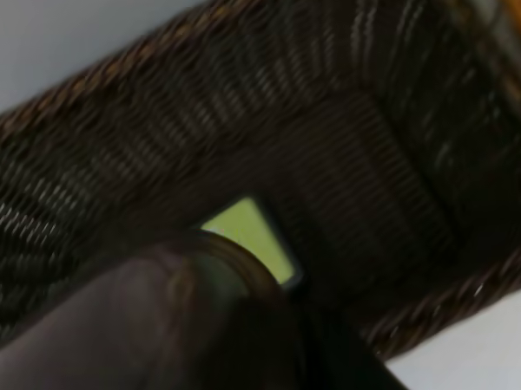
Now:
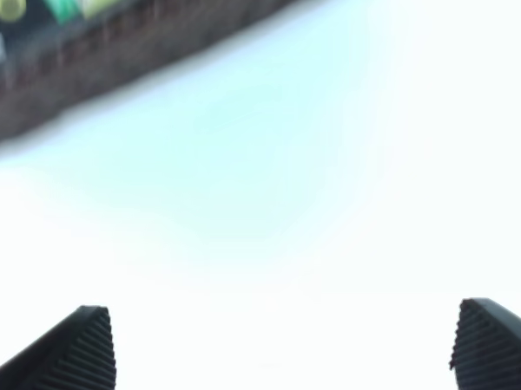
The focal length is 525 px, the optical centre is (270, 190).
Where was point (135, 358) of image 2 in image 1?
out of view
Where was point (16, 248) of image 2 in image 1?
out of view
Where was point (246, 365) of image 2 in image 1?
out of view
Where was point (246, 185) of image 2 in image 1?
out of view
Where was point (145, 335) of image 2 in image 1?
out of view
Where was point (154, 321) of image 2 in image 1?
out of view
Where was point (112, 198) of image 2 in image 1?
out of view
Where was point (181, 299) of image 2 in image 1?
out of view
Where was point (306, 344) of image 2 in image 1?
out of view
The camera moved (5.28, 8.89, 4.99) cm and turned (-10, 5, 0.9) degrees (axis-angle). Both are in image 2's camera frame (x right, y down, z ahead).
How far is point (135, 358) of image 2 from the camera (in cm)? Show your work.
Same point in image 1: out of view, so can't triangulate
Estimated depth ~ 28.2 cm
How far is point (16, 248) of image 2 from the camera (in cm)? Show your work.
Same point in image 1: out of view, so can't triangulate
Estimated depth ~ 28.9 cm
